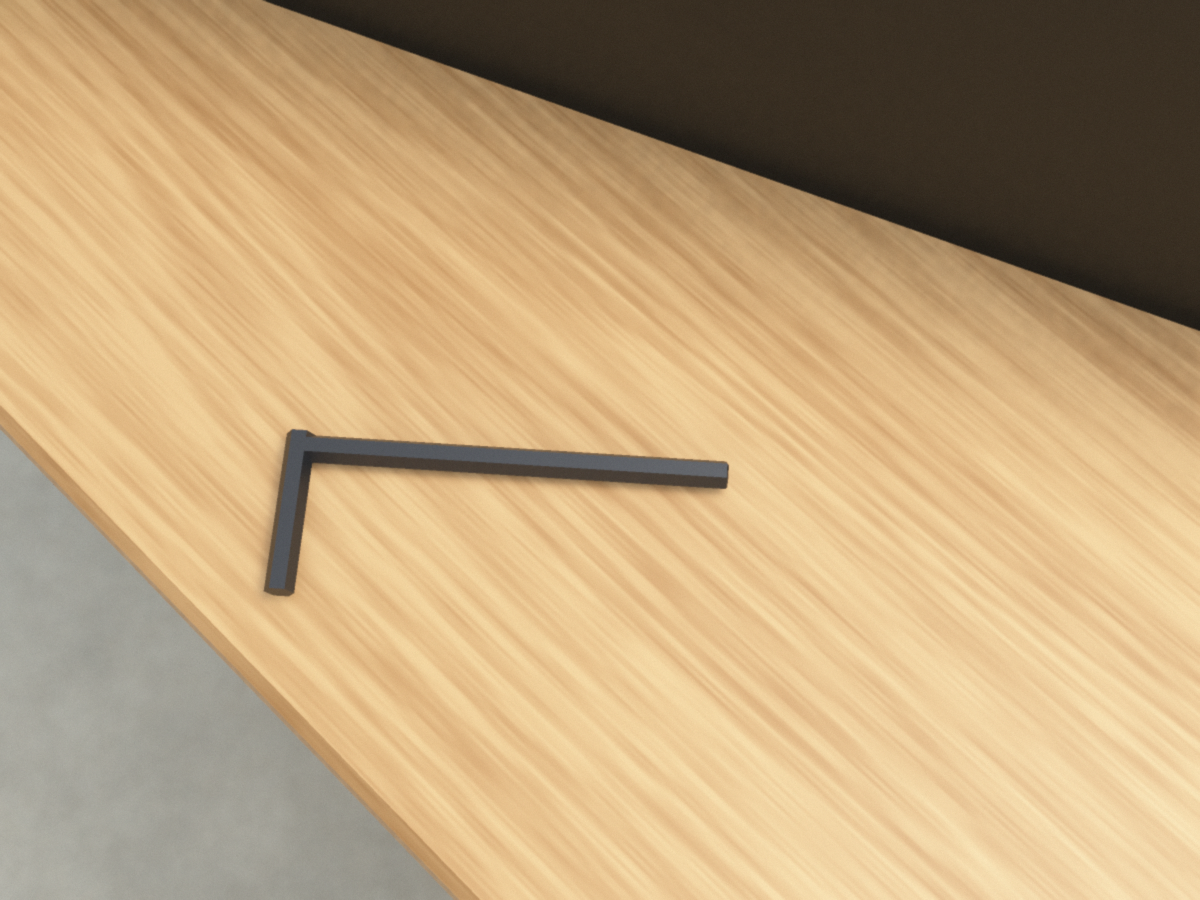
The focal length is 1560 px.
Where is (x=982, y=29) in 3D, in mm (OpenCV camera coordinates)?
(51, -56, 209)

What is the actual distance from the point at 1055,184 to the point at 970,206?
0.054 ft

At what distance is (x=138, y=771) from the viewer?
890mm

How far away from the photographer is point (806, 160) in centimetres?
25.1

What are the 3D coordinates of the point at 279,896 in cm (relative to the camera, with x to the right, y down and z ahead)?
(-17.8, 24.9, 86.6)

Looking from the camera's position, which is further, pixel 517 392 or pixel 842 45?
pixel 517 392

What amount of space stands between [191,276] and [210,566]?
50 millimetres

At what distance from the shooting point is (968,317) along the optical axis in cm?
25.1

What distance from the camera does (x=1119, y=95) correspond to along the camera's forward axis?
0.210m

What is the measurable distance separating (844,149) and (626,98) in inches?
1.47

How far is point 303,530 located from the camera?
0.774 ft

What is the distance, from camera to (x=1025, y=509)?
23.9 centimetres

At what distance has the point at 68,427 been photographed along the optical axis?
24.2 centimetres

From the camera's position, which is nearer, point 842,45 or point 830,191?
point 842,45

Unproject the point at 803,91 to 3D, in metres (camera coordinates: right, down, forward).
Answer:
(0.031, -0.054, 0.236)

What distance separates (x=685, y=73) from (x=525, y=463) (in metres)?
0.066

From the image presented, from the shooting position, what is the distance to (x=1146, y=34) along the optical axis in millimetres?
198

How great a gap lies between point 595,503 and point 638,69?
0.069 m

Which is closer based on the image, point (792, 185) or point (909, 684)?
point (909, 684)

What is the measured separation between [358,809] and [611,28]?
2.336ft

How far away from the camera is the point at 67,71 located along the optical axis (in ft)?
0.872
